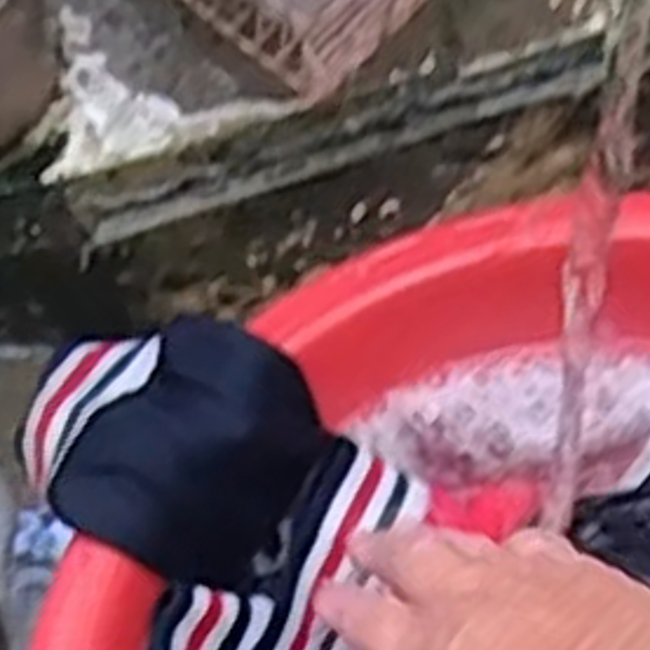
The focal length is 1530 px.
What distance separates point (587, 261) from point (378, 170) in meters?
0.345

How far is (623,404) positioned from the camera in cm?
67.3

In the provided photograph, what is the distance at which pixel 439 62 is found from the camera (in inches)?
29.18

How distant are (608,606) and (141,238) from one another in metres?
0.360

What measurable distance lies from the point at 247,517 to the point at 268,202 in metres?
0.181

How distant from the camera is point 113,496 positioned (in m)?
0.586

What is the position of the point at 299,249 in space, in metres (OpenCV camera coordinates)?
(-0.013, -0.038, 0.783)

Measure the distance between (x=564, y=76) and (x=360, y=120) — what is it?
102mm

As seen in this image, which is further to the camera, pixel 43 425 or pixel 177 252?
pixel 177 252

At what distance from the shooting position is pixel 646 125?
795mm

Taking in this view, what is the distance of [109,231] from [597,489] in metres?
0.260

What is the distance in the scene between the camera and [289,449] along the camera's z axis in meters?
0.637

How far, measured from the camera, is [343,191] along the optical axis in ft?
2.490

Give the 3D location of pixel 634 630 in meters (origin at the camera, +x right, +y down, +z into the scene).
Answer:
(0.089, 0.088, 0.436)

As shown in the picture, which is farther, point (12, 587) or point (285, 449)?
point (12, 587)

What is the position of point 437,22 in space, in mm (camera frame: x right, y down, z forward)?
(56, -149, 763)

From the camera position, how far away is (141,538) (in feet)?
1.923

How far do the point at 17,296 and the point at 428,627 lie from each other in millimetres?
370

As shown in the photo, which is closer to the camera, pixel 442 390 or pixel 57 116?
pixel 442 390

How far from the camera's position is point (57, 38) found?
763 millimetres

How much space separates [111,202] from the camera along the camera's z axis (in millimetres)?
731
